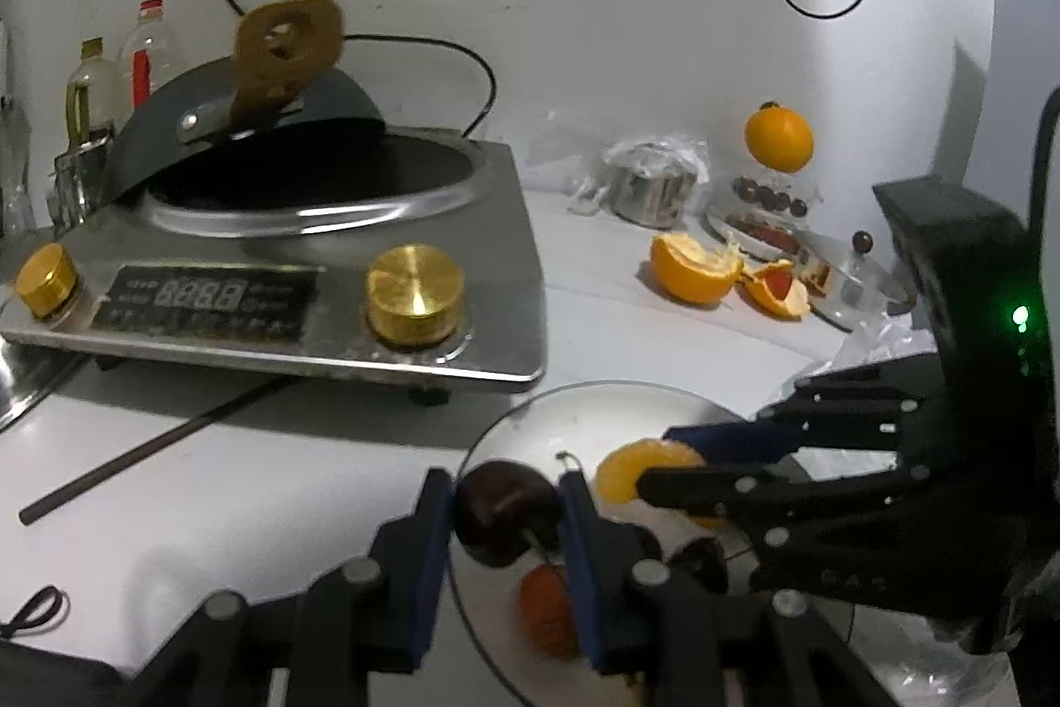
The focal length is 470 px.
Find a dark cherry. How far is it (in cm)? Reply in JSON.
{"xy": [501, 509], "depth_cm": 10.5}
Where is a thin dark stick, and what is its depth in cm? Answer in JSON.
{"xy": [148, 449], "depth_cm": 19.0}
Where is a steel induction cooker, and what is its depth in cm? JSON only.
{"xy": [292, 304], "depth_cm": 18.9}
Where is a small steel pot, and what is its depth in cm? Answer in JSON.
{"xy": [653, 183], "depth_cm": 51.8}
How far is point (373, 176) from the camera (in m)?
0.276
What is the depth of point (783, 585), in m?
0.102
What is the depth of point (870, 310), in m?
0.396
